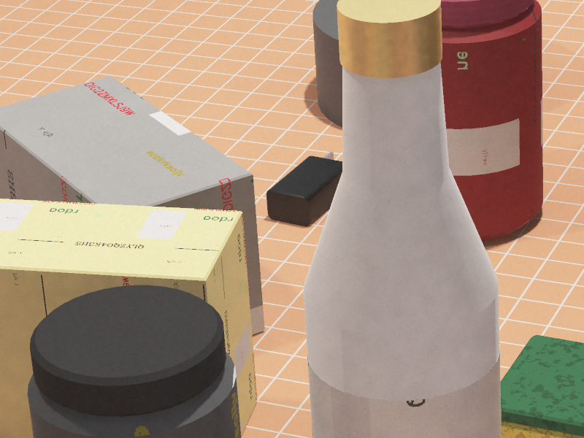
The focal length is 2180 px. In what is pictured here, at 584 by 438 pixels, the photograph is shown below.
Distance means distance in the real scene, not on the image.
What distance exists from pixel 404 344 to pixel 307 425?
0.719 ft

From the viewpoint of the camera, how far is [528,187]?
3.214ft

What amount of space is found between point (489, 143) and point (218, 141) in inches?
7.33

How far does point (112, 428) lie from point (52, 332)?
43mm

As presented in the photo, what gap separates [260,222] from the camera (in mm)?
1015

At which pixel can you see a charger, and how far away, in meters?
[305, 190], 1.006 meters

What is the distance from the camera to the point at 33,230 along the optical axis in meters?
0.831

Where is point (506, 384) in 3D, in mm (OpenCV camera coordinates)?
(82, 63, 829)

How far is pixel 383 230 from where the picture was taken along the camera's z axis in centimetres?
64.0

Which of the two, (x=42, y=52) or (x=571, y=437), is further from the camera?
(x=42, y=52)

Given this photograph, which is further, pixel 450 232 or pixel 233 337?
pixel 233 337

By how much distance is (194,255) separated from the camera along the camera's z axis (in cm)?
80.5

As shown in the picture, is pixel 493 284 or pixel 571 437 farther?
pixel 571 437

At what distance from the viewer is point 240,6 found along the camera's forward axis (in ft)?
4.133

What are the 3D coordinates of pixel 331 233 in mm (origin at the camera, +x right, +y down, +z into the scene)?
(12, 4, 653)

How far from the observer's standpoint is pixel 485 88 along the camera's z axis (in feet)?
3.100

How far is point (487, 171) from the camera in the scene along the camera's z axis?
0.963 meters

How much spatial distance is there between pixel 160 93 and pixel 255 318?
26.5 cm
